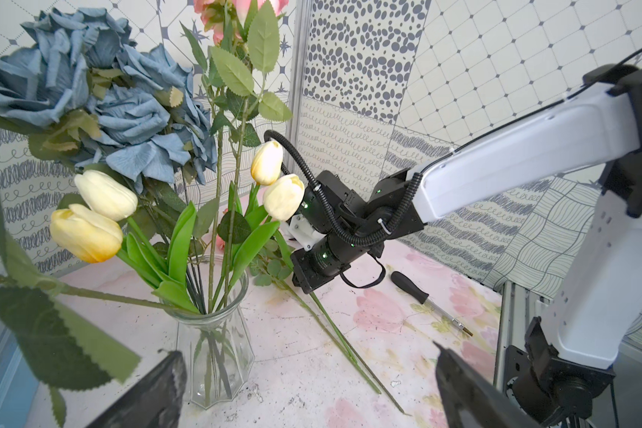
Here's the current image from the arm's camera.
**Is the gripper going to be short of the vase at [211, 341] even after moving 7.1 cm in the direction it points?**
Yes.

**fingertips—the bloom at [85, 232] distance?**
181 mm.

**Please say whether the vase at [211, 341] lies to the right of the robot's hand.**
No.

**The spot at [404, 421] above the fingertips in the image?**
No.

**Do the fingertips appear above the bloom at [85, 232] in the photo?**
No.

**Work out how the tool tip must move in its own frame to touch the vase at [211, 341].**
Left 114 mm, down 160 mm and forward 140 mm.

